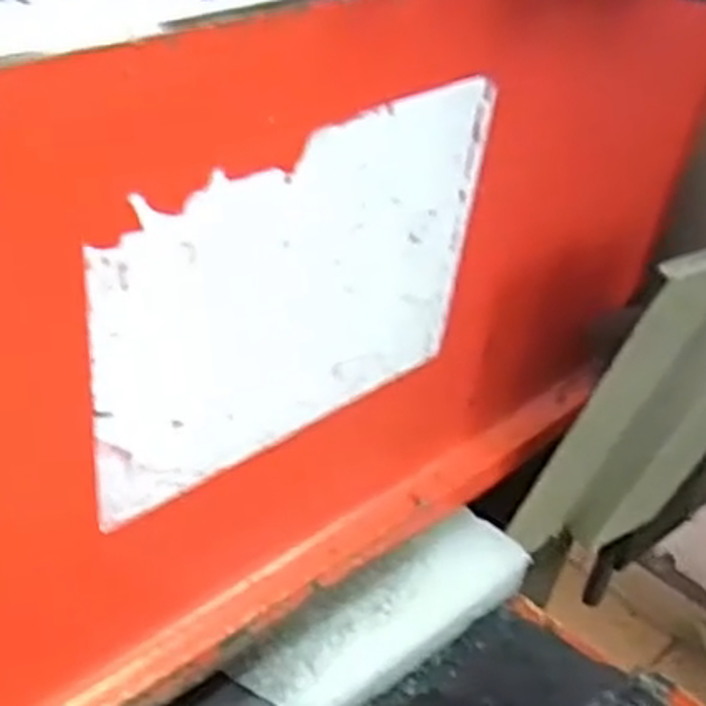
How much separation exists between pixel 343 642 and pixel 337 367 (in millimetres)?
191

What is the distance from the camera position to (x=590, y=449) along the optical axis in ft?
2.372

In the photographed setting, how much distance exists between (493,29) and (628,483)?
410 millimetres

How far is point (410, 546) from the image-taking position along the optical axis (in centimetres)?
68.6

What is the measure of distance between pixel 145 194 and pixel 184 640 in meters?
0.262

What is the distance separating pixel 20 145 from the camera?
1.111 ft

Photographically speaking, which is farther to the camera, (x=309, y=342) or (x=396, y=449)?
(x=396, y=449)

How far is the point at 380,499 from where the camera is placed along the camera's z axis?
2.104 ft

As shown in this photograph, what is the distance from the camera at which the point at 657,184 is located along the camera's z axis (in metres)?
0.737

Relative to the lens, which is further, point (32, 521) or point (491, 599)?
point (491, 599)

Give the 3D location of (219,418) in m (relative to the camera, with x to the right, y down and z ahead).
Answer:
(-0.065, 0.032, 0.489)

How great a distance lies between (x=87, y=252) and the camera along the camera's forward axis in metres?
0.383

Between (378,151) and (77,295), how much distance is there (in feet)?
0.552

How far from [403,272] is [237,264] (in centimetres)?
12.5

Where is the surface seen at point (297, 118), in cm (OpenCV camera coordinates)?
(-2.4, -9.6, 43.4)

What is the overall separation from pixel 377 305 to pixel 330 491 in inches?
4.84

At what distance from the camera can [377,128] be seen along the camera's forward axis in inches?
18.80

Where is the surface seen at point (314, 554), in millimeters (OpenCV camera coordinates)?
(-23, 121, 605)

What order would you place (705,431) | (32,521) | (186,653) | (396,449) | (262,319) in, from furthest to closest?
(705,431), (396,449), (186,653), (262,319), (32,521)

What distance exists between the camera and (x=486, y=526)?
72.1 centimetres

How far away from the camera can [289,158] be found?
44.3 cm

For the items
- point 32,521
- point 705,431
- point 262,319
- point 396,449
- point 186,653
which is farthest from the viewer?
point 705,431

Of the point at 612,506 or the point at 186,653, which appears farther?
the point at 612,506
